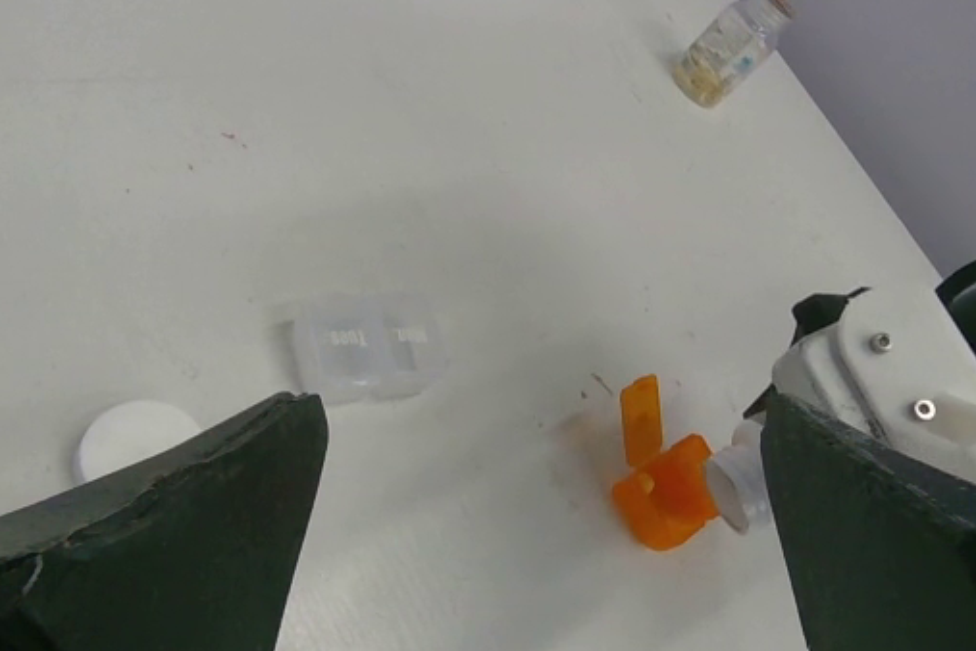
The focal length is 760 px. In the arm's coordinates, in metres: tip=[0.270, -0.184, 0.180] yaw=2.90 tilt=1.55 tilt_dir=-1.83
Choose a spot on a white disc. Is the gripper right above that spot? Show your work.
White disc: pixel (133, 432)
Spot straight below the gripper: (287, 615)
Gap right in the image ≈ -0.066 m
Gap up in the image ≈ 0.050 m
Image right, in the arm's axes = (cos(yaw), sin(yaw)) = (cos(2.90), sin(2.90)) = (-0.971, 0.239)
Image up, in the arm's axes = (-sin(yaw), cos(yaw)) = (-0.239, -0.971)
Move = gap right · image right + gap up · image up = -0.066 · (-0.971, 0.239) + 0.050 · (-0.239, -0.971) = (0.052, -0.064) m
Goal = tip + move = (0.270, -0.184) + (0.052, -0.064) = (0.322, -0.248) m
Distance to move = √(0.052² + (-0.064)²) = 0.082 m
Lined up (within 0.02 m)? 0.082 ≥ 0.02, so no
